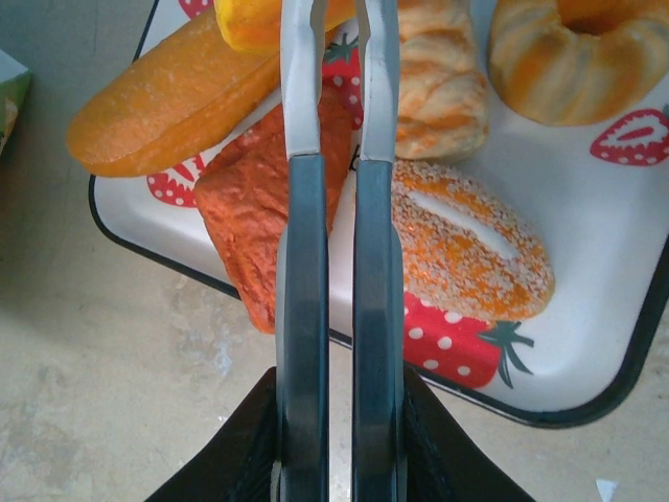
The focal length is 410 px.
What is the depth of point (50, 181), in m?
0.329
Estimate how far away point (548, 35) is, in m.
0.185
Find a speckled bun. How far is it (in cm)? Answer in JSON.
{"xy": [470, 246], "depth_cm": 17.9}
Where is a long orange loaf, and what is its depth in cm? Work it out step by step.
Pixel: (167, 105)
Edges: (138, 60), (212, 146)
Size in the image = √((212 - 138)² + (146 - 60)²) = 113 px
True size ≈ 6.4 cm
Depth = focal length · true size / size in the image = 410 · 6.4 / 113 = 23.2 cm
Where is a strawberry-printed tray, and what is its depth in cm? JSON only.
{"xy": [601, 282], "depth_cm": 21.0}
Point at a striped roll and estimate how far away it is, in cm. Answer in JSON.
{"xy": [439, 84], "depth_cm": 20.0}
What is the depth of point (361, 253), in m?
0.078
